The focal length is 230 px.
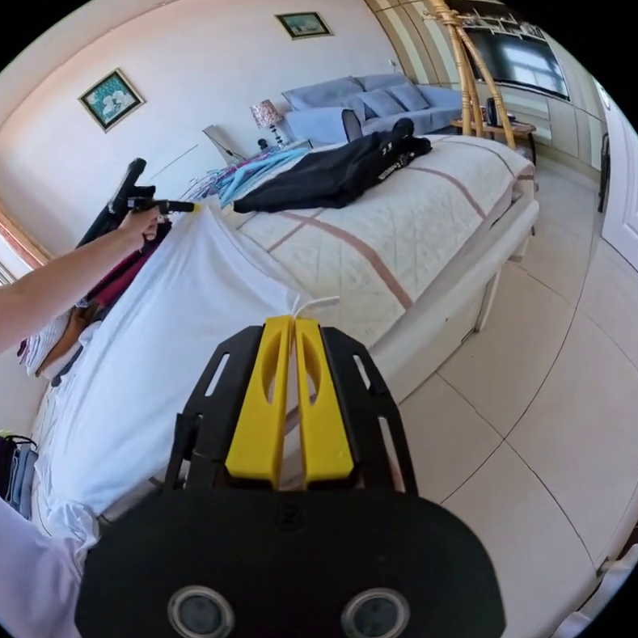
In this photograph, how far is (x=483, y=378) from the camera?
637 millimetres

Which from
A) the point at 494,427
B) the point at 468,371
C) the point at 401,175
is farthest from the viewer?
the point at 468,371

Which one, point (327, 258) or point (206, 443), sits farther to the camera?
point (327, 258)

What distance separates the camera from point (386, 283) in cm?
23.8

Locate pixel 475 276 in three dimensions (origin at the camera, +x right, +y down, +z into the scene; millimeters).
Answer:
(238, -70, 304)

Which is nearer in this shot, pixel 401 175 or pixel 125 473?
pixel 125 473

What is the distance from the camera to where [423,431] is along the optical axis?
1.978ft

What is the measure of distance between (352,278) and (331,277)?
2.2 centimetres

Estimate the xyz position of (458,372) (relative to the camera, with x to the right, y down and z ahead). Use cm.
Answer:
(47.5, 16.5, 68.1)

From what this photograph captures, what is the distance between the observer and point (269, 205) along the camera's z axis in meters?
0.380

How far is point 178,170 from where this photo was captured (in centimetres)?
157.4

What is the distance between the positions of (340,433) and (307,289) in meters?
0.183

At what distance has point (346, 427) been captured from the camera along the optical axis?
6.9cm

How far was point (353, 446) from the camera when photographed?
6.2 cm

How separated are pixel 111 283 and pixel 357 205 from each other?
0.689 meters

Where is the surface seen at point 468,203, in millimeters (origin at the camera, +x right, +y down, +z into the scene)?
(206, -163, 258)

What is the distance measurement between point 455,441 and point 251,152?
2588 millimetres

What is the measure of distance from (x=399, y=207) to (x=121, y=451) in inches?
18.18

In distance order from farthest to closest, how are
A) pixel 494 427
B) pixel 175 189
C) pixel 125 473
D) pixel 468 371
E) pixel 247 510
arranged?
pixel 175 189
pixel 468 371
pixel 494 427
pixel 125 473
pixel 247 510

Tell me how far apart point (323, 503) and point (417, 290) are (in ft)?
0.782

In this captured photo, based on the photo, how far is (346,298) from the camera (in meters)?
0.231

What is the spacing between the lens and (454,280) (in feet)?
0.916

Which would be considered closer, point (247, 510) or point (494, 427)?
point (247, 510)
